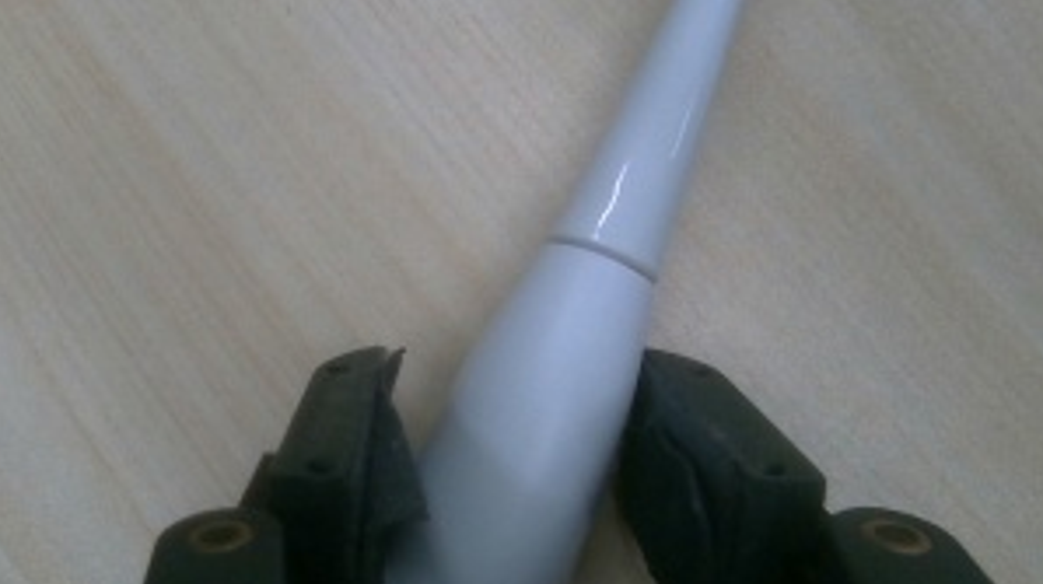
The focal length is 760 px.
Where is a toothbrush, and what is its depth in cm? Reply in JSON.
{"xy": [516, 459], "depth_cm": 8.5}
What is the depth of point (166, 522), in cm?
11.7
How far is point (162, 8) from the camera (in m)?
0.122
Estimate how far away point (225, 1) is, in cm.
12.1
